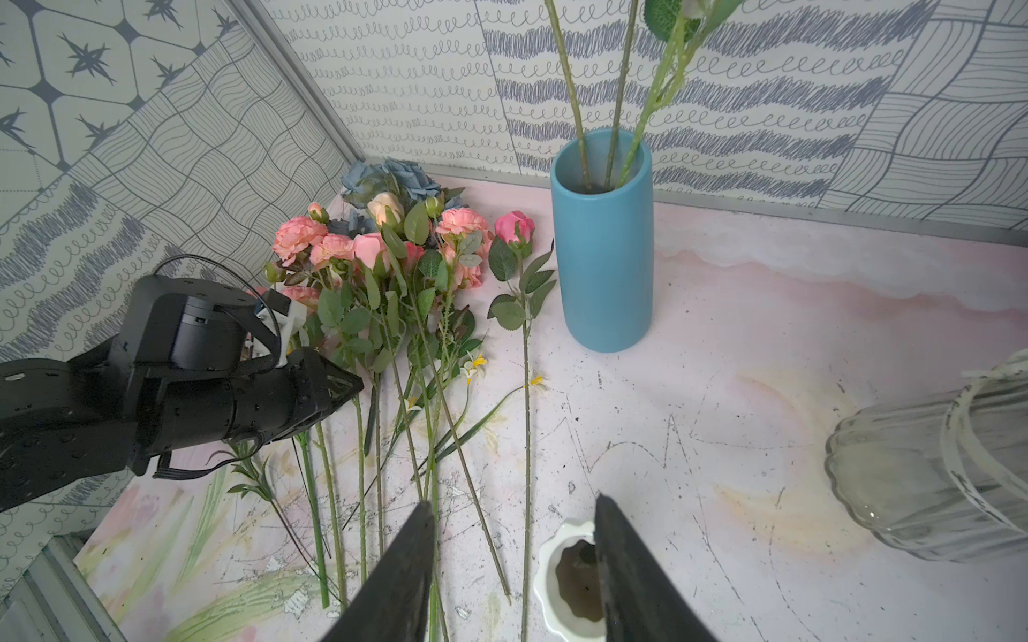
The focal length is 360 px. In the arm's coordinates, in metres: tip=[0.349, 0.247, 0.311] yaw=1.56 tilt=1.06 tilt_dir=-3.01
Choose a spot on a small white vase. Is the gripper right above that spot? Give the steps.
Small white vase: pixel (576, 531)
Spot straight below the gripper: (563, 543)
Error right in the picture ≈ 0.007 m
Error up in the picture ≈ 0.005 m
Picture right, in the arm's axes = (cos(yaw), sin(yaw)) = (cos(1.56), sin(1.56)) = (0.011, 1.000)
Picture up, in the arm's axes = (-sin(yaw), cos(yaw)) = (-1.000, 0.011)
Move = error right × picture right + error up × picture up = 0.007 × (0.011, 1.000) + 0.005 × (-1.000, 0.011) = (-0.005, 0.007) m
Target = tip + move = (0.349, 0.247) + (-0.005, 0.007) = (0.344, 0.254) m
Length of the move = √((-0.005)² + 0.007²) = 0.009 m
Lined up (within 0.02 m)? 0.009 < 0.02, so yes
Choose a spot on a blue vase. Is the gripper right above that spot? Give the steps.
Blue vase: pixel (601, 223)
Spot straight below the gripper: (563, 543)
Error right in the picture ≈ 0.044 m
Error up in the picture ≈ 0.181 m
Picture right, in the arm's axes = (cos(yaw), sin(yaw)) = (cos(1.56), sin(1.56)) = (0.011, 1.000)
Picture up, in the arm's axes = (-sin(yaw), cos(yaw)) = (-1.000, 0.011)
Move = error right × picture right + error up × picture up = 0.044 × (0.011, 1.000) + 0.181 × (-1.000, 0.011) = (-0.181, 0.046) m
Target = tip + move = (0.349, 0.247) + (-0.181, 0.046) = (0.168, 0.293) m
Length of the move = √((-0.181)² + 0.046²) = 0.187 m
Lined up (within 0.02 m)? 0.187 ≥ 0.02, so no
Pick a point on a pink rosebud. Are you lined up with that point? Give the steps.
Pink rosebud: pixel (512, 223)
Spot straight below the gripper: (563, 543)
Error right in the picture ≈ -0.057 m
Error up in the picture ≈ 0.348 m
Picture right, in the arm's axes = (cos(yaw), sin(yaw)) = (cos(1.56), sin(1.56)) = (0.011, 1.000)
Picture up, in the arm's axes = (-sin(yaw), cos(yaw)) = (-1.000, 0.011)
Move = error right × picture right + error up × picture up = -0.057 × (0.011, 1.000) + 0.348 × (-1.000, 0.011) = (-0.349, -0.053) m
Target = tip + move = (0.349, 0.247) + (-0.349, -0.053) = (0.000, 0.194) m
Length of the move = √((-0.349)² + (-0.053)²) = 0.353 m
Lined up (within 0.02 m)? 0.353 ≥ 0.02, so no
